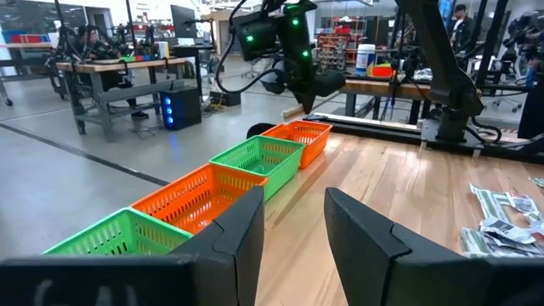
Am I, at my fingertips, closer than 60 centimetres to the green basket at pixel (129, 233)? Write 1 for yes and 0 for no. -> 1
